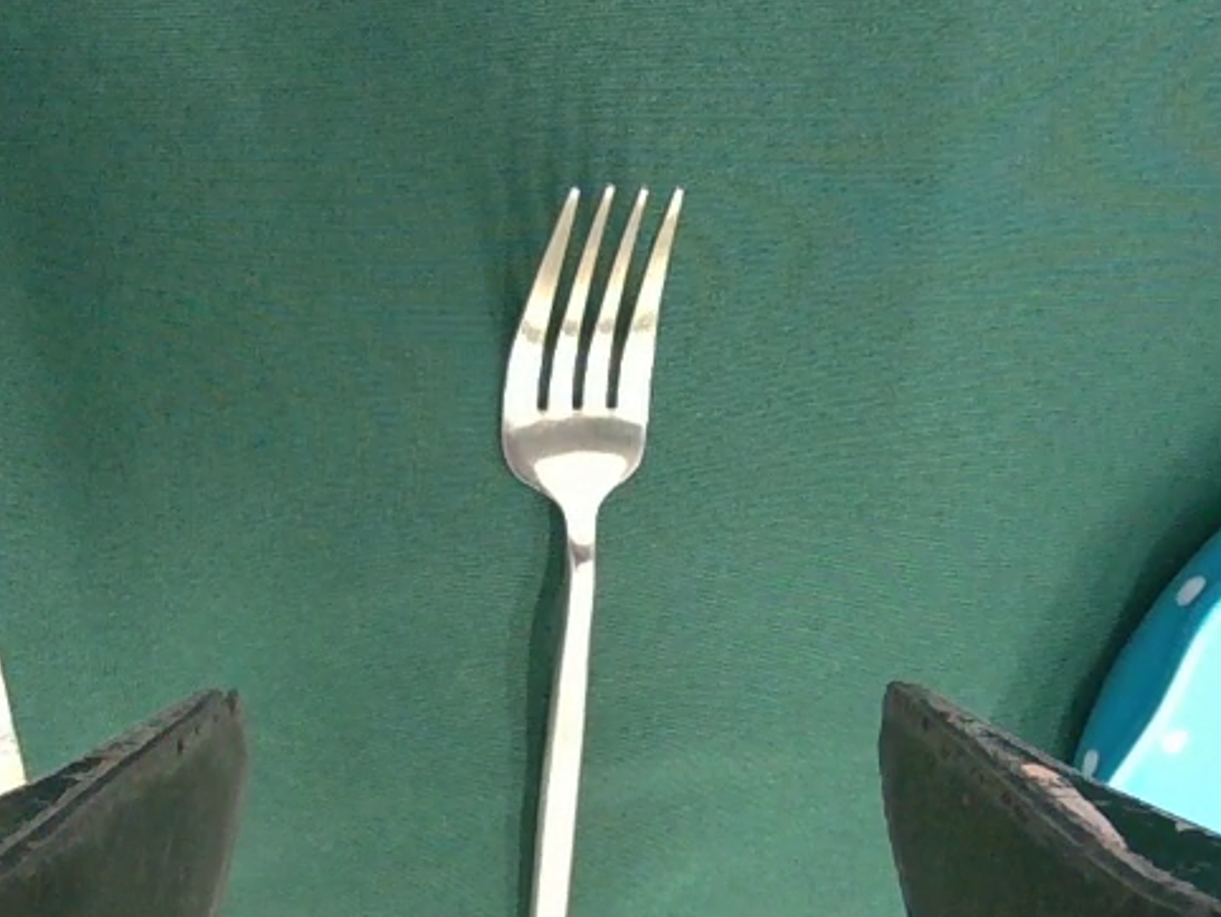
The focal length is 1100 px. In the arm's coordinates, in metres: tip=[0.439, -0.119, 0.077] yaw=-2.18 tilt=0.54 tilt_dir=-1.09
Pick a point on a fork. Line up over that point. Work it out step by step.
Fork: pixel (573, 424)
Spot straight below the gripper: (473, 547)
Error right in the image ≈ 0.018 m
Error up in the image ≈ 0.023 m
Image right, in the arm's axes = (cos(yaw), sin(yaw)) = (cos(-2.18), sin(-2.18)) = (-0.572, -0.820)
Image up, in the arm's axes = (-sin(yaw), cos(yaw)) = (0.820, -0.572)
Move = error right * image right + error up * image up = 0.018 * (-0.572, -0.820) + 0.023 * (0.820, -0.572) = (0.009, -0.028) m
Target = tip + move = (0.439, -0.119) + (0.009, -0.028) = (0.448, -0.147) m
Distance to move = sqrt(0.009^2 + (-0.028)^2) = 0.029 m
Lined up to begin with (within 0.02 m)? 0.029 >= 0.02, so no
